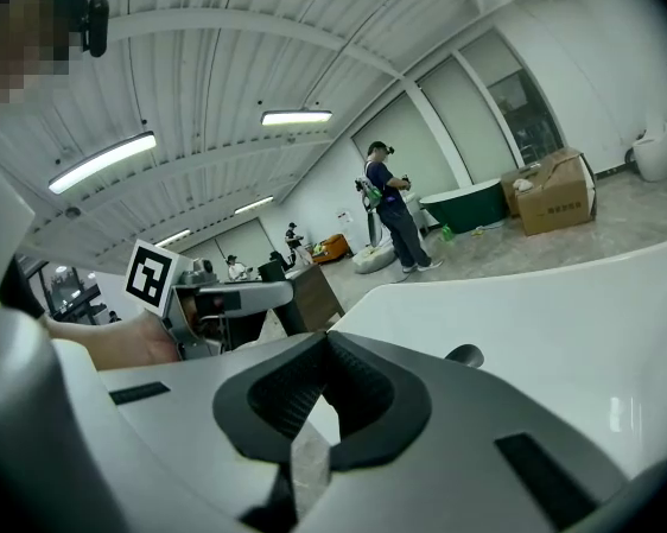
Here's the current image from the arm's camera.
What's the camera's distance to the green bathtub at <464, 207>, in m? Answer: 2.08 metres
Note to self: check how much farther the spot at pixel <321, 186> is from the camera than the person at <394, 222>. In m, please. Answer: 2.56 metres
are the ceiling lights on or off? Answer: the ceiling lights are on.
Find the depth of the spot at pixel <443, 151>. In m, please. Answer: 2.31 metres
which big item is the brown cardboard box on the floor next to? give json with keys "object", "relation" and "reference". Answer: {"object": "brown cardboard box", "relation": "next to", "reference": "green bathtub"}
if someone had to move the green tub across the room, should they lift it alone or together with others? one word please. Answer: together
